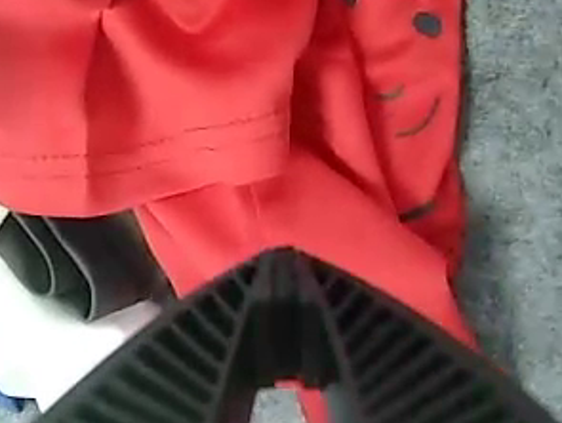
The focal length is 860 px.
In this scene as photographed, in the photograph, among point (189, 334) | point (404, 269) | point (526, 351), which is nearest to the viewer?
point (189, 334)

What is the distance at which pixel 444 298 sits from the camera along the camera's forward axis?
22.9cm

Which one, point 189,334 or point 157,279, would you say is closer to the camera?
point 189,334

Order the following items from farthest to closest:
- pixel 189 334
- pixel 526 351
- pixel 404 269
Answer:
1. pixel 526 351
2. pixel 404 269
3. pixel 189 334

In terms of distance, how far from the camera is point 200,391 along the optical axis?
4.02 inches

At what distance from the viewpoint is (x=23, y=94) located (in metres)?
0.236

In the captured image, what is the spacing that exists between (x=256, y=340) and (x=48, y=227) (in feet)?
0.523

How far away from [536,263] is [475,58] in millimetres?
67

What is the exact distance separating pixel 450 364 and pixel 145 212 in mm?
162

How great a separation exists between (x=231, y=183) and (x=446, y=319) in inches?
2.69

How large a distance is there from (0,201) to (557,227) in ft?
0.534

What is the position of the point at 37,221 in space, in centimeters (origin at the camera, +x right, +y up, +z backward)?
(-7.2, -0.3, -26.4)

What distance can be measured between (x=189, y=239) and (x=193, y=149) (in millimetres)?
26

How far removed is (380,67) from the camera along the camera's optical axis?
25.9 cm

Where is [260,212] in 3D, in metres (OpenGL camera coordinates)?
(-0.006, 0.000, -0.242)

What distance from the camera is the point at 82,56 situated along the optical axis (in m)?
0.242

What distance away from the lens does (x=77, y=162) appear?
238mm

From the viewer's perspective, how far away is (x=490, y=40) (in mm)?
268

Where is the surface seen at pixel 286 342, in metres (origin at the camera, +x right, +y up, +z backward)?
(0.001, -0.018, -0.123)

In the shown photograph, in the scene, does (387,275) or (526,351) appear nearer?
(387,275)

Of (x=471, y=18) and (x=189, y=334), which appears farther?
(x=471, y=18)

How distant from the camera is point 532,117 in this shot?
0.264 meters

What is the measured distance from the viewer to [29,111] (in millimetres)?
236
